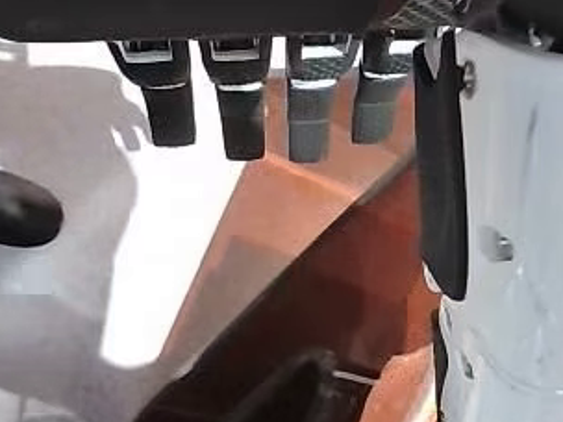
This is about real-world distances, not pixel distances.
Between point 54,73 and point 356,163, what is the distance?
332 millimetres

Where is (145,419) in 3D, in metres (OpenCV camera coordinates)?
(-0.126, 0.193, 0.559)

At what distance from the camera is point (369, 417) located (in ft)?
1.065

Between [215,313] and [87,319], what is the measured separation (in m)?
0.126

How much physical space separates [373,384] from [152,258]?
0.306 metres

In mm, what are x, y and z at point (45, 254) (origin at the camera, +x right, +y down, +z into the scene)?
(-215, 40, 544)

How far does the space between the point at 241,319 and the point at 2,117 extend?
0.279 m

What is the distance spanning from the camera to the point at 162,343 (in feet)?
1.947

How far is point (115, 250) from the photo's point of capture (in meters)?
0.570

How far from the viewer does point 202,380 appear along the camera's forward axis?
0.492 metres

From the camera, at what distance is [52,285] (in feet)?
1.795

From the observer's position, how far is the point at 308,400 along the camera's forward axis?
351 millimetres

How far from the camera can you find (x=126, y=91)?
56.8 cm

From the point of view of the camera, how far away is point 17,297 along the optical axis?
535 mm

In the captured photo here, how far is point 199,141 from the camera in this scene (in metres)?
0.602

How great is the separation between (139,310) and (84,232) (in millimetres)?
93

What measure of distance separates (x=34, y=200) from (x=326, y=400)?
312 mm

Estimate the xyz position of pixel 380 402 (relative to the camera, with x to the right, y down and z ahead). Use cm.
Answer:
(5.2, 10.1, 31.9)
